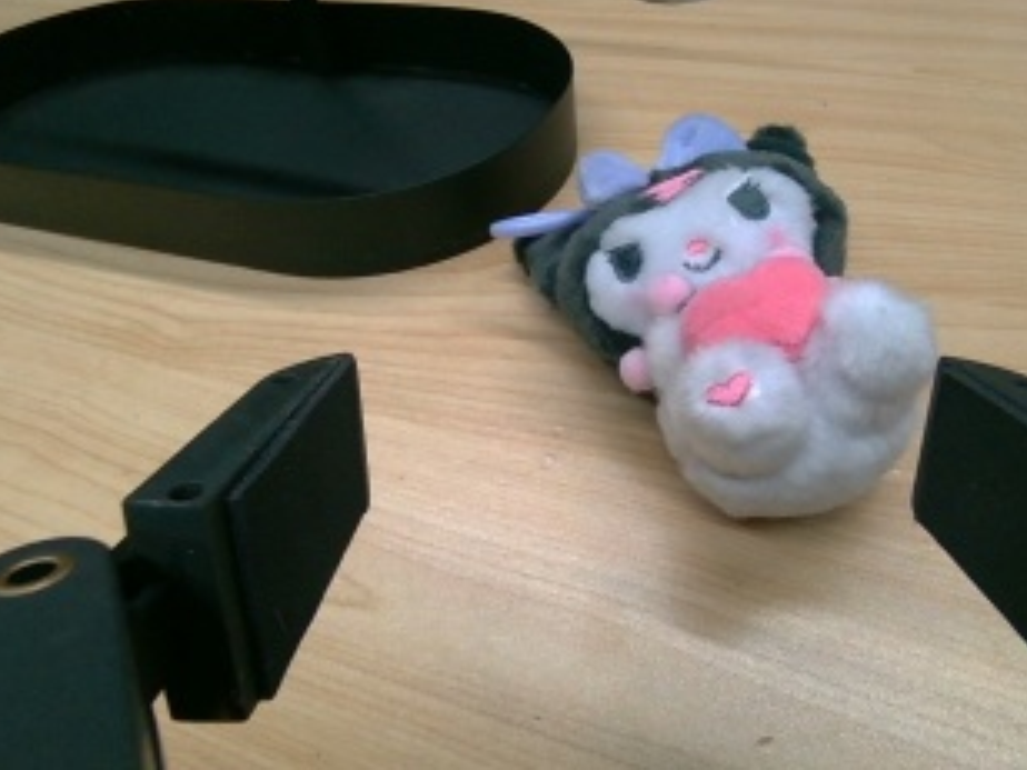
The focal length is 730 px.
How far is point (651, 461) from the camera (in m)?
0.179
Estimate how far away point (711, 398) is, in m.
0.132
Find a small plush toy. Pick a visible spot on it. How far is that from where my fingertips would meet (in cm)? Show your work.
Where the fingertips would meet: at (636, 412), depth ≈ 11.2 cm
Small plush toy: at (778, 351), depth ≈ 13.5 cm
Forward = object depth − fingertip depth = 13.5 − 11.2 = 2.3 cm
Right of the fingertips ≈ 2.8 cm
Down from the fingertips ≈ -1.0 cm
Distance = √(forward² + right² + down²) = √(2.3² + 2.8² + (-1.0)²) = 3.8 cm
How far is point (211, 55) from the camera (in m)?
0.376
